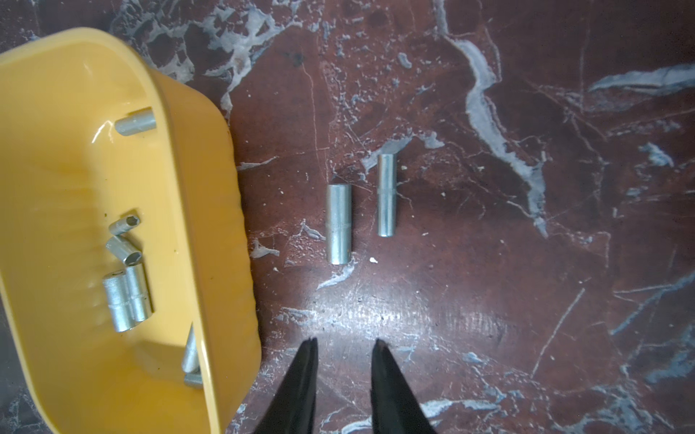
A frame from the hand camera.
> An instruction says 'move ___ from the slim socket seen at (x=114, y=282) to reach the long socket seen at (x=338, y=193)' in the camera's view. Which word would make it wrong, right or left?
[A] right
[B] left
[B] left
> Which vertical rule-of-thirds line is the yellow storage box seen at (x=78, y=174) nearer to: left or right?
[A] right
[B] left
[B] left
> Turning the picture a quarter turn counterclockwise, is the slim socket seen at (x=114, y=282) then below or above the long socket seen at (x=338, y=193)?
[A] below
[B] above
[A] below
